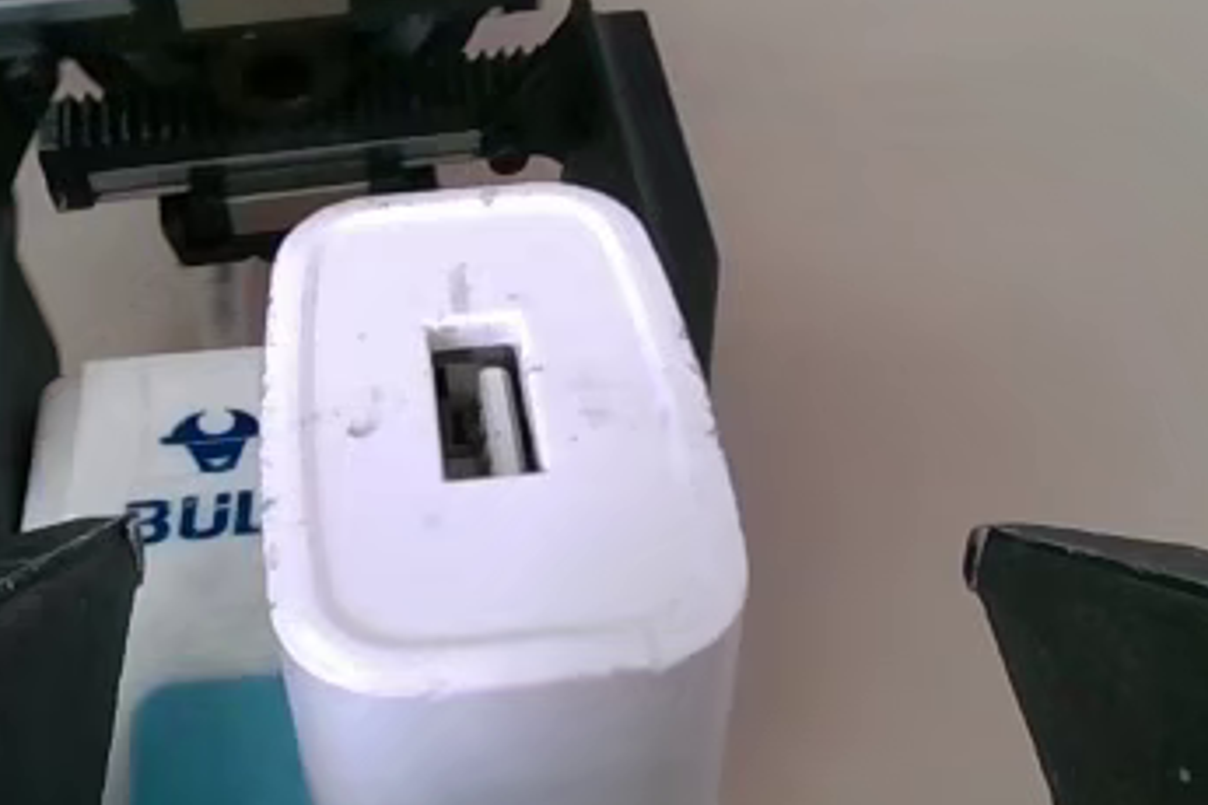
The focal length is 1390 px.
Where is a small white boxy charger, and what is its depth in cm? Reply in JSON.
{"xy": [502, 509], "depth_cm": 8.2}
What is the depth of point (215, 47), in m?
0.16
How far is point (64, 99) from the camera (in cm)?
16.9
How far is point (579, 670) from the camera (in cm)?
7.4
